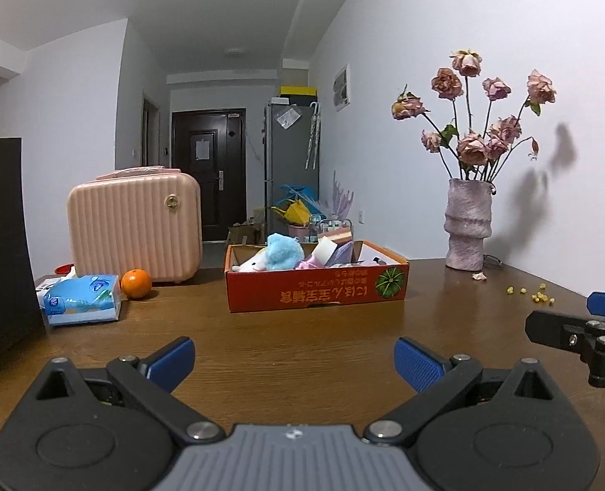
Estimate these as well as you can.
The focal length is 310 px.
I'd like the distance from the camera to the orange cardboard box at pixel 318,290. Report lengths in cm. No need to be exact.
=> 52
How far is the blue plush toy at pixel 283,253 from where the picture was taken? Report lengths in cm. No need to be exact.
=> 55
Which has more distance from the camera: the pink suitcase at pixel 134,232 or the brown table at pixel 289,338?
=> pink suitcase
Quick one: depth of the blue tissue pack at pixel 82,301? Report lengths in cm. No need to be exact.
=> 41
